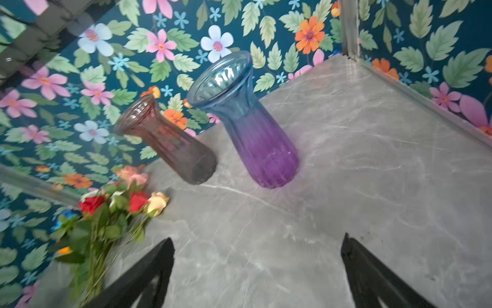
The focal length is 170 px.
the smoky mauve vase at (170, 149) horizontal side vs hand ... left
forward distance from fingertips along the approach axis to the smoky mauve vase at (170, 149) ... 0.28m
